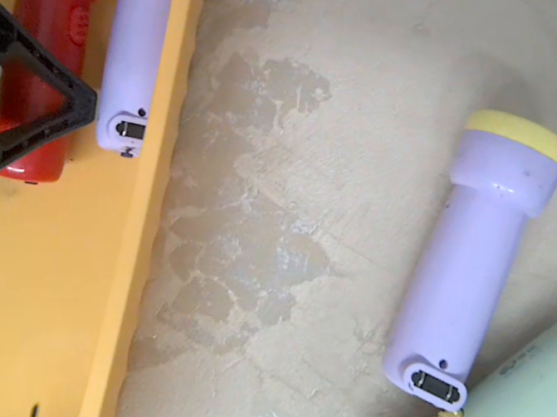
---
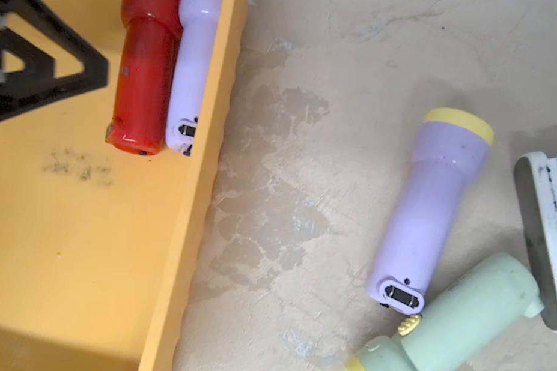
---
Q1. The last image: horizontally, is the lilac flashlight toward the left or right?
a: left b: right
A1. b

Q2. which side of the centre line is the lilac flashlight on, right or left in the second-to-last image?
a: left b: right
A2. b

